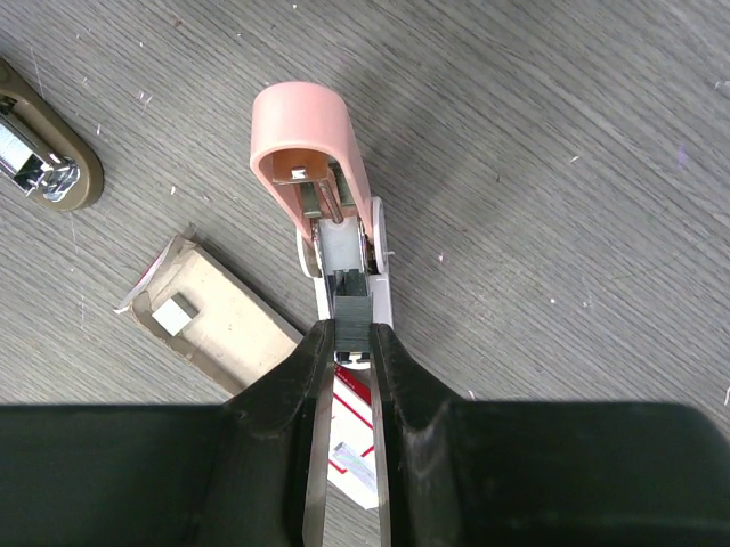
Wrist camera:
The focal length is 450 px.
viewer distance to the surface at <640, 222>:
155 mm
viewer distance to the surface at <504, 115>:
150 mm
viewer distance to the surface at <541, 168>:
153 mm
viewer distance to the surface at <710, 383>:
169 mm
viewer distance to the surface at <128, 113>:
163 mm
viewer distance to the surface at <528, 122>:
150 mm
